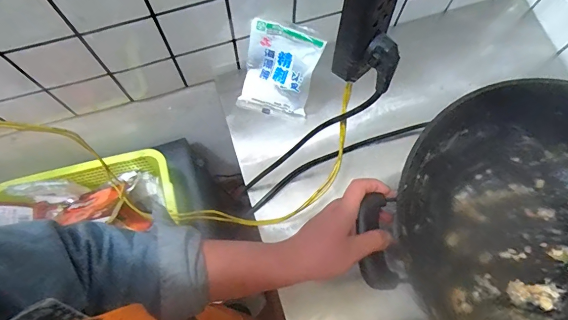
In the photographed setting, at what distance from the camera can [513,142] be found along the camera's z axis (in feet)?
1.748

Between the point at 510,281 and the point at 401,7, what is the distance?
46.5 centimetres

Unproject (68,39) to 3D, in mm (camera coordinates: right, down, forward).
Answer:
(-283, -158, 504)

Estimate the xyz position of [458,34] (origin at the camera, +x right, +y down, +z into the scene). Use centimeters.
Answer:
(35.4, -25.3, 79.9)

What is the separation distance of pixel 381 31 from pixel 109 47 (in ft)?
1.242

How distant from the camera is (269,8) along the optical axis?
640 mm

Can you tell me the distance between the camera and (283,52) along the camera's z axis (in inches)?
24.15

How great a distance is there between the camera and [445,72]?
835 millimetres

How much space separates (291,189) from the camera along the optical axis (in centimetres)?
72.7

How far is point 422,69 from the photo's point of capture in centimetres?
85.0

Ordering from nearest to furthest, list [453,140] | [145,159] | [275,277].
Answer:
[275,277], [453,140], [145,159]

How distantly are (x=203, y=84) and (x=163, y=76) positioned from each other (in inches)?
3.13

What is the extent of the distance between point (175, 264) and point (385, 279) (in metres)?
0.211

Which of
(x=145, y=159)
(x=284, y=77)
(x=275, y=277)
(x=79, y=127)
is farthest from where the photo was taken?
(x=145, y=159)

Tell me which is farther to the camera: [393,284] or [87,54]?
[87,54]

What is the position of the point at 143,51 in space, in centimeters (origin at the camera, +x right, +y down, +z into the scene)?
(-21.1, -16.2, 57.9)

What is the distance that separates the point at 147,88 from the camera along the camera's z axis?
0.688 m

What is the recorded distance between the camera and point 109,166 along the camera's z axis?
2.490ft

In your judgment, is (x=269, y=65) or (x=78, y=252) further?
(x=269, y=65)

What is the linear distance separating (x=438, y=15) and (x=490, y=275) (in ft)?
1.592

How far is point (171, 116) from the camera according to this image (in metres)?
0.795

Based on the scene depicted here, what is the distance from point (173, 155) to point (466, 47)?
659 mm

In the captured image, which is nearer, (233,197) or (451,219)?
(451,219)
